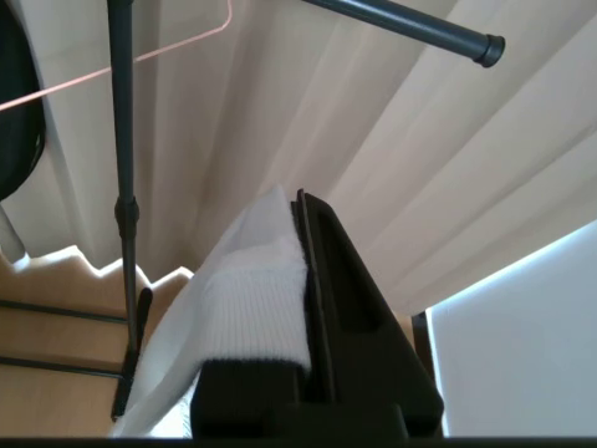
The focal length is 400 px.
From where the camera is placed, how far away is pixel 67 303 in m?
1.223

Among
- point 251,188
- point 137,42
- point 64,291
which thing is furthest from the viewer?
point 64,291

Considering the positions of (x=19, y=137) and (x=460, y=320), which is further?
(x=460, y=320)

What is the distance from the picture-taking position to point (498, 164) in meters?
0.849

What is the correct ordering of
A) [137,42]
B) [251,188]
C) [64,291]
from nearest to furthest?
[137,42] → [251,188] → [64,291]

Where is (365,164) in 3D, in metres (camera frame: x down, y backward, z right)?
(-0.122, -0.848, 0.136)

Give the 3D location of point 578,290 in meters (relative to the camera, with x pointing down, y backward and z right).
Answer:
(0.158, -1.007, 0.662)

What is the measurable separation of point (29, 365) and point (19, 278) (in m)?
0.287

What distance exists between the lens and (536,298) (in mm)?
1107

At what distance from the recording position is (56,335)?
1.164m

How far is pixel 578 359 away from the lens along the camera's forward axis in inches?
38.59

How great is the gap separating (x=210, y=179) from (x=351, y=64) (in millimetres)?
455

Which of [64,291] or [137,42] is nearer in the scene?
[137,42]

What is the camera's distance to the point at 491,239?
3.597 ft

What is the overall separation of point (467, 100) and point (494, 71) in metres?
0.061

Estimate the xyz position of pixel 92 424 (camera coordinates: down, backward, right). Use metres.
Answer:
(0.571, -1.082, -0.583)

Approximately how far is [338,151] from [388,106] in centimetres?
14.1

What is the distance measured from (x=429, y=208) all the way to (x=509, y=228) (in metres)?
0.231

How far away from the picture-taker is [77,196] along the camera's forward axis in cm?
91.9

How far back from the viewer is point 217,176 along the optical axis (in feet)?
3.101

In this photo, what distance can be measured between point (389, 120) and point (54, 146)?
67.7 centimetres

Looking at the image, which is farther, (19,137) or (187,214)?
(187,214)

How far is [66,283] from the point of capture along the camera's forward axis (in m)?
1.253
